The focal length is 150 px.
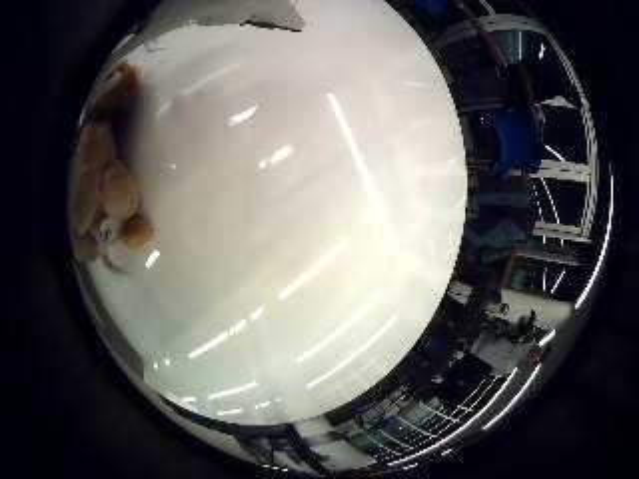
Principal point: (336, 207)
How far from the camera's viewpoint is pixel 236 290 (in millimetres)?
81

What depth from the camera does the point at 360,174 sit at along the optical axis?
0.394ft

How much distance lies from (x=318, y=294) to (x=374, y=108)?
173mm

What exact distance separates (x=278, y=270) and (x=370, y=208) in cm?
8.9

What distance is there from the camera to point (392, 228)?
0.475ft

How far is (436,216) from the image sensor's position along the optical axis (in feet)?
0.624

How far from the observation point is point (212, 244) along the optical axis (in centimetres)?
7.3

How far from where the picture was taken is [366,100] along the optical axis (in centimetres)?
11.7

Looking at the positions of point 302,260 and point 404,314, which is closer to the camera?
point 302,260

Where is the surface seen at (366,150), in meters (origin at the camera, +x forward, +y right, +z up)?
(0.121, 0.025, 0.046)

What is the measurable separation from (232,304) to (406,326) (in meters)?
0.269

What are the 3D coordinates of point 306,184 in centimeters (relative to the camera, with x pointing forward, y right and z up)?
(10.1, -2.1, 1.3)

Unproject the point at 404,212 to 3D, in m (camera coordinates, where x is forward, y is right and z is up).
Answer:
(0.152, 0.072, -0.009)

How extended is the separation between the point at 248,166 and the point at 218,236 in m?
0.048

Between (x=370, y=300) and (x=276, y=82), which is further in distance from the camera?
(x=370, y=300)

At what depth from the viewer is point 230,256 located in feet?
0.260

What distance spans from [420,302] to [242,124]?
1.064 feet

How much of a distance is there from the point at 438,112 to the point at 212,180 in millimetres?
293

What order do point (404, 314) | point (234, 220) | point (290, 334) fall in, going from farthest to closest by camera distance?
1. point (404, 314)
2. point (290, 334)
3. point (234, 220)

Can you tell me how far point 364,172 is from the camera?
12.2 cm

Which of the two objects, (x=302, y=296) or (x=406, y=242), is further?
(x=406, y=242)

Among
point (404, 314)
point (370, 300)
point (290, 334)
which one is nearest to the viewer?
point (290, 334)

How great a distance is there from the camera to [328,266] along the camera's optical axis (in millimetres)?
114
